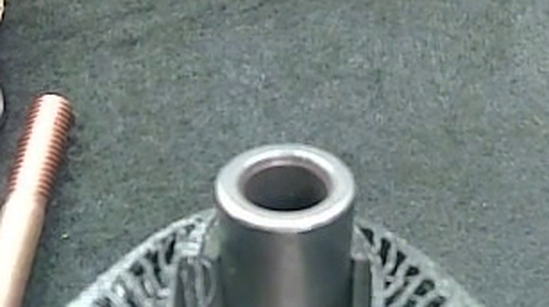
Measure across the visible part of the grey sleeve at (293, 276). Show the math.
True size ~ 1.9 cm
Endpoints: (219, 276), (351, 276)
Apparent size = 351 - 219 = 132 px
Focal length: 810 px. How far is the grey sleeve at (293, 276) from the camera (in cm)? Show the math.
Distance from the camera = focal length * true size / apparent size = 810 * 1.9 / 132 = 11.7 cm
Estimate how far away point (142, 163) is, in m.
0.204
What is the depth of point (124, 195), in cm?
20.1
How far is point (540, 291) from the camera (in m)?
0.176
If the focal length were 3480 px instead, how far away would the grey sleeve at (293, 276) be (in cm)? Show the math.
Distance from the camera = focal length * true size / apparent size = 3480 * 1.9 / 132 = 50.1 cm
